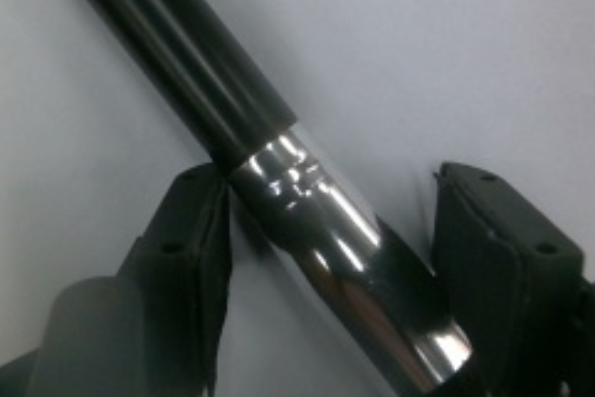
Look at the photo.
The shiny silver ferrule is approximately 18 millimetres in width.
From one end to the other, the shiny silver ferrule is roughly 50 millimetres.
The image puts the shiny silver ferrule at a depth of 93 millimetres.
